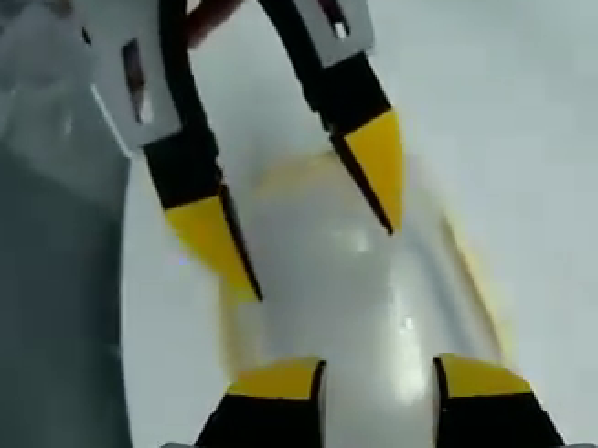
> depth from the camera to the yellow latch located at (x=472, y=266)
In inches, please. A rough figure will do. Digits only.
9
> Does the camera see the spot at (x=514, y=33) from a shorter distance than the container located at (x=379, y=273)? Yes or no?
No.
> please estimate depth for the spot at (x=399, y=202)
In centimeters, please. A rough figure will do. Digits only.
14
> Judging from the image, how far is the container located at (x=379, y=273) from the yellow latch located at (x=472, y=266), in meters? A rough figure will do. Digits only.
0.06
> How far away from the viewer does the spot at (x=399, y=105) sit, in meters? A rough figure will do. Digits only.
0.30
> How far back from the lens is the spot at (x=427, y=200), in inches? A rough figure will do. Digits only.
10
